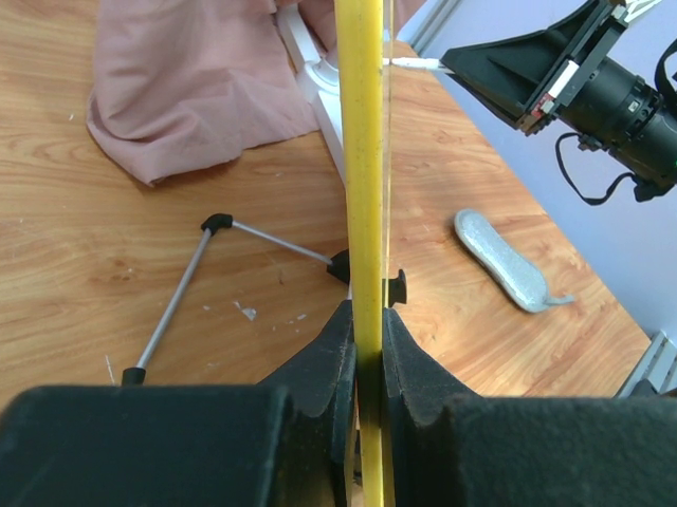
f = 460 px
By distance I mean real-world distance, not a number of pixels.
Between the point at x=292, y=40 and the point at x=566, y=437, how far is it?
Around 62.2 cm
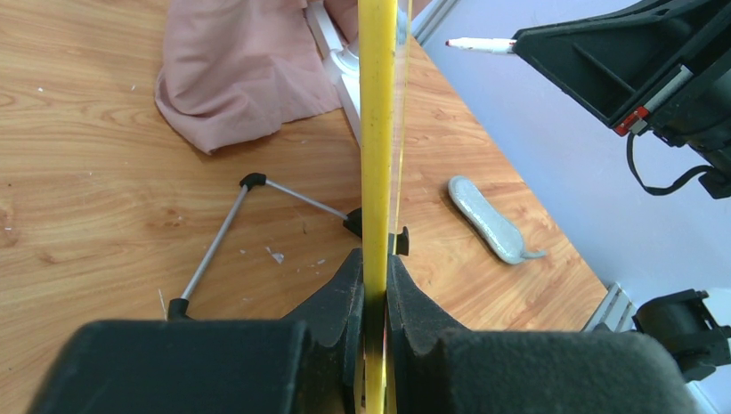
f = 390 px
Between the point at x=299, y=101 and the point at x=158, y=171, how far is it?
Around 18.3 cm
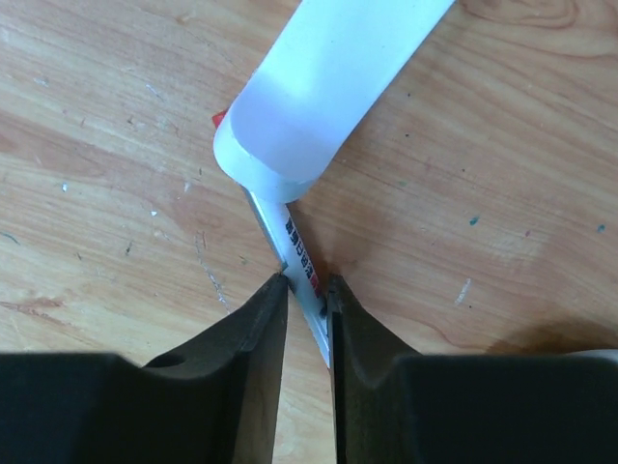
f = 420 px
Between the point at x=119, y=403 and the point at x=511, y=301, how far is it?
Around 15.1 cm
